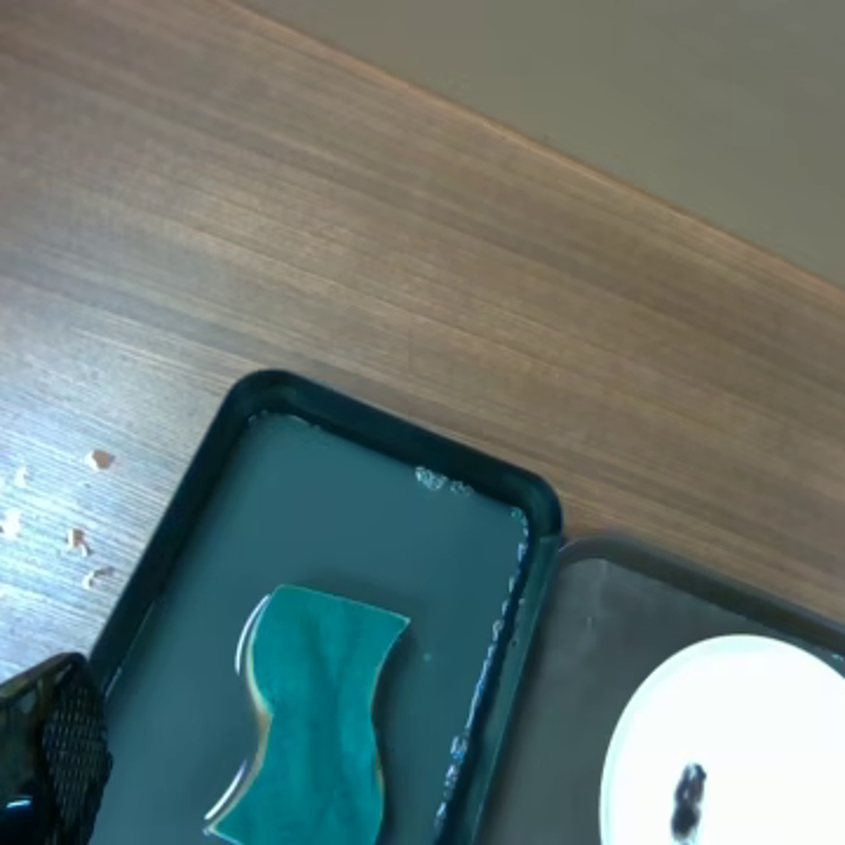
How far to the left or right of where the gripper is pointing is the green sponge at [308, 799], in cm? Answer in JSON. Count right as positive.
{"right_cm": -7.8}

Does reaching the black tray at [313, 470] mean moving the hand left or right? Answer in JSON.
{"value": "left"}

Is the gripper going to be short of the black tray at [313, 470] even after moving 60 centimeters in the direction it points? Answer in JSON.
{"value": false}

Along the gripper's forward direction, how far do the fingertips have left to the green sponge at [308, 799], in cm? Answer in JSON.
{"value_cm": 15.9}

